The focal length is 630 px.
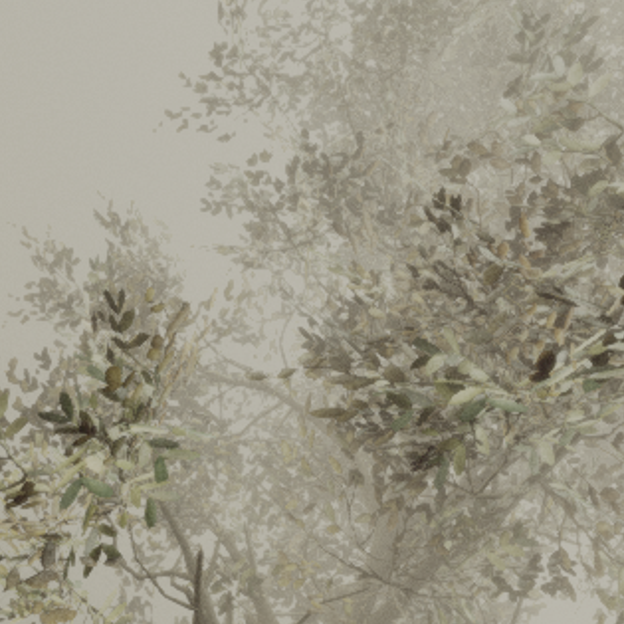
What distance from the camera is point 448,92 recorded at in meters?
10.9

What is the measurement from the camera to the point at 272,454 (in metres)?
10.8

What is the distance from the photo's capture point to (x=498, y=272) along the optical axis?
11.2 feet

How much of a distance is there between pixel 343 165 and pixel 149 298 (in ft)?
14.8

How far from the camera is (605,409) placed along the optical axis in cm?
335

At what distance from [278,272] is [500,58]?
4669 millimetres

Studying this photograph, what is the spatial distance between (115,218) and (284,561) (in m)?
6.19

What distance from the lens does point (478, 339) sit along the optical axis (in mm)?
3797

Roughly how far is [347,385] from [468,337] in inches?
29.2

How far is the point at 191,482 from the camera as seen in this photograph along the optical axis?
10.9 metres

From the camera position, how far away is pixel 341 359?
3.70 m

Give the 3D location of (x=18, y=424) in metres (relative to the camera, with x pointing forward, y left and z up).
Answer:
(4.27, 2.12, -0.82)

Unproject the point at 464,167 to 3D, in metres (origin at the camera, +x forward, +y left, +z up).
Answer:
(5.02, -1.08, 1.03)

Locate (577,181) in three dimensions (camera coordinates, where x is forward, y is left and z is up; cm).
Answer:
(450, -168, 81)

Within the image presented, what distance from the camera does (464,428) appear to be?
3.47m

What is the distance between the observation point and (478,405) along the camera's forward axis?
2.52 metres
